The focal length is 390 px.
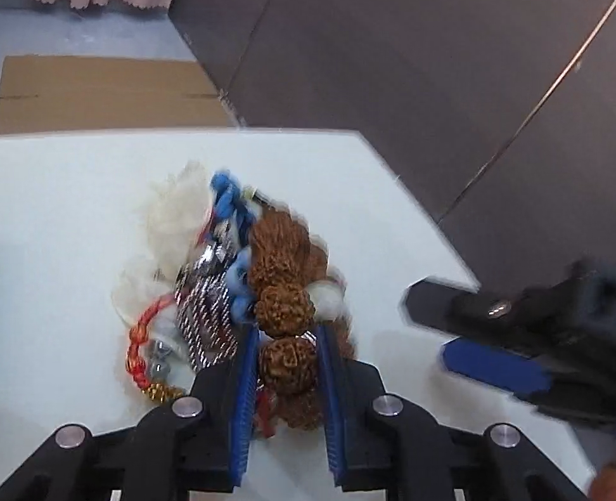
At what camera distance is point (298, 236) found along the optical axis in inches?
6.03

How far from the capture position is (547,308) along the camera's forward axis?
0.101 meters

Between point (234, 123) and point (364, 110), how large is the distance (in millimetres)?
466

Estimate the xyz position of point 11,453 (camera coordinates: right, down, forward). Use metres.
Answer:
(-0.096, 0.069, 0.088)

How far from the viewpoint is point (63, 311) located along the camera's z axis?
0.426ft

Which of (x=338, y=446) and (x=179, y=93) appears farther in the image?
(x=179, y=93)

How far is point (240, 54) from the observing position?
41.01 inches

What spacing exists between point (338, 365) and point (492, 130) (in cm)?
60.3

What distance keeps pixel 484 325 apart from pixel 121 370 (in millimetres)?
130

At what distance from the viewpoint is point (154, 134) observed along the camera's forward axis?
8.56 inches

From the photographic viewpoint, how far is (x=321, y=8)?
2.584 ft

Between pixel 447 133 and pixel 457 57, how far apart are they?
14.0 cm

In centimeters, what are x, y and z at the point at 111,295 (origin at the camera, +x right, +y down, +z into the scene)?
(-8.0, 1.9, 14.5)

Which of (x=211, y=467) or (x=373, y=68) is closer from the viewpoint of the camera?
(x=211, y=467)

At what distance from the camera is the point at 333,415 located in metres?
0.082

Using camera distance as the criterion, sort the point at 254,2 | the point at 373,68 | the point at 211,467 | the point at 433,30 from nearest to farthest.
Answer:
the point at 211,467, the point at 433,30, the point at 373,68, the point at 254,2

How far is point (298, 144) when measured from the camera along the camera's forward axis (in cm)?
28.2

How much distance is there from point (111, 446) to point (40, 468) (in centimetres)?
1.9

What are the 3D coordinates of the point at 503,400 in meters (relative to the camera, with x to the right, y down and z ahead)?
(0.124, 0.096, 0.212)

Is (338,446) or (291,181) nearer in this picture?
(338,446)

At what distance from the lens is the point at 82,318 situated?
0.133m

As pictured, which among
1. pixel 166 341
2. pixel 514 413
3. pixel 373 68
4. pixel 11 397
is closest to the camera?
pixel 11 397

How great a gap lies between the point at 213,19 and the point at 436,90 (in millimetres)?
886
